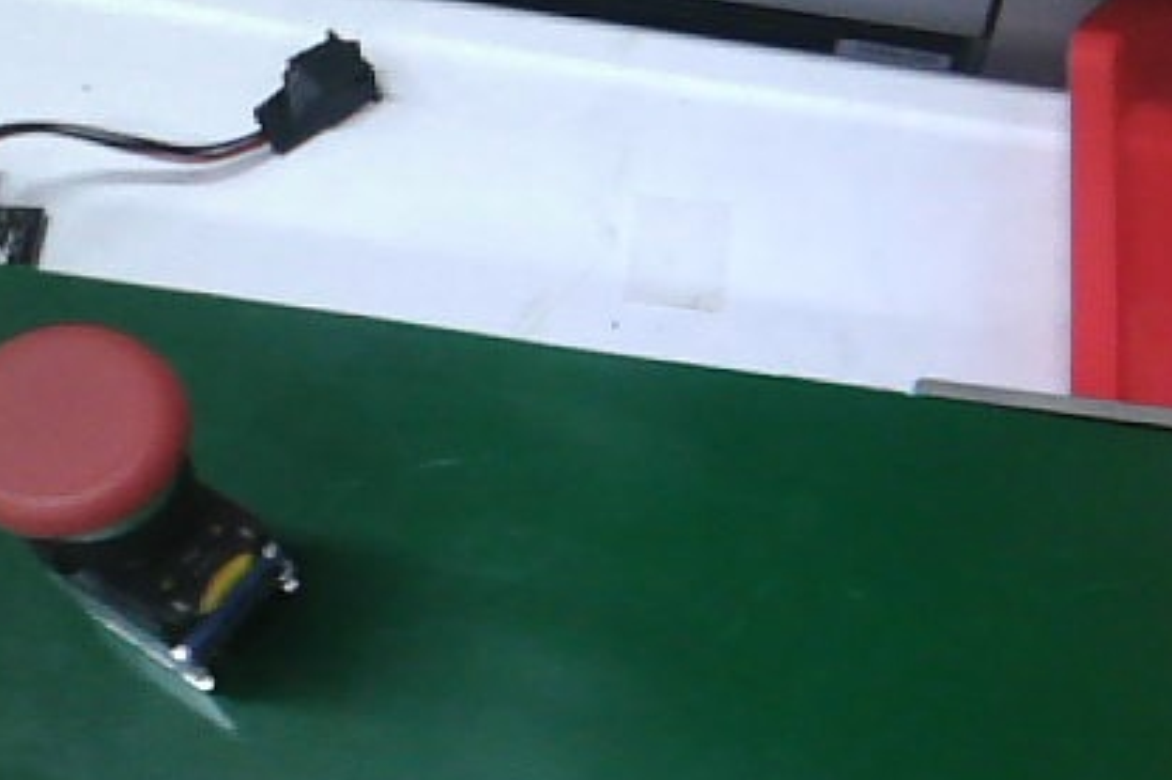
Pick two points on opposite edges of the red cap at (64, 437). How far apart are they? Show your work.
True size ≈ 3.6 cm
Edges: (64, 325), (64, 536)
Size in the image = 536 - 325 = 211 px
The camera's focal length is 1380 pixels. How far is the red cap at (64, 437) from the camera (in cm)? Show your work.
Depth = focal length · true size / size in the image = 1380 · 3.6 / 211 = 23.5 cm
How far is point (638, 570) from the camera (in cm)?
30.4
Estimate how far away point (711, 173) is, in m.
0.431
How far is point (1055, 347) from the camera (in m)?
0.413
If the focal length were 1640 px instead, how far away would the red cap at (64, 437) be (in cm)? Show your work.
Depth = focal length · true size / size in the image = 1640 · 3.6 / 211 = 28.0 cm
